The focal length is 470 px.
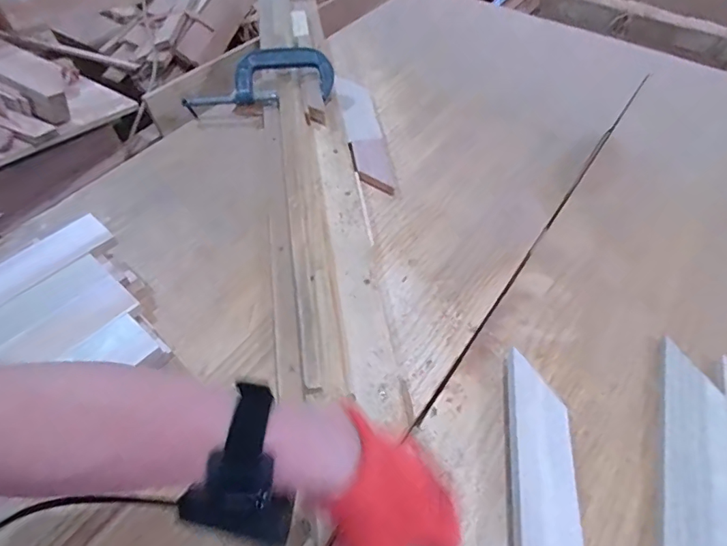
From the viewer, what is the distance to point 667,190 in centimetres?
72.0

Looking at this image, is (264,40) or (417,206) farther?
(264,40)

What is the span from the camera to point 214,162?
0.750 metres

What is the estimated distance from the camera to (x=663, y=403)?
50.6 cm

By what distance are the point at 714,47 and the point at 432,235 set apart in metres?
1.311

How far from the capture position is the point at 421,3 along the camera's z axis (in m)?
1.208

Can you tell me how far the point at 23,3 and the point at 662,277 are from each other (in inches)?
62.28

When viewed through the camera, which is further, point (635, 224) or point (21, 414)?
point (635, 224)

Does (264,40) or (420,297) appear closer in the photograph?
(420,297)

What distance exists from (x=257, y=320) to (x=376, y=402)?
0.608ft

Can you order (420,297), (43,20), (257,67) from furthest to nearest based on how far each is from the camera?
(43,20), (257,67), (420,297)

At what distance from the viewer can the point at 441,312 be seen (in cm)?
59.7

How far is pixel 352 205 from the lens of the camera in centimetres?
69.1

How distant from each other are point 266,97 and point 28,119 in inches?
21.24

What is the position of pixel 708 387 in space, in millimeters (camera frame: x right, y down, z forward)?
(380, 126, 519)

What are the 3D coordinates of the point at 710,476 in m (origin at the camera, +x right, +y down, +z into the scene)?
(0.340, 0.198, 0.461)

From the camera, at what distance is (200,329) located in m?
0.583

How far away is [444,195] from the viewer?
725 mm

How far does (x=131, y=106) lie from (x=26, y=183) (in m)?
0.285

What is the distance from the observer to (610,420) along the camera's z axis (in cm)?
50.7

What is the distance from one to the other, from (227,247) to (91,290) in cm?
17.6

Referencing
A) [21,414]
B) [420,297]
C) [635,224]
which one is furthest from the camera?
[635,224]

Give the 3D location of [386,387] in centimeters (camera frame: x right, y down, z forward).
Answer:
(2.5, 12.3, 50.9)
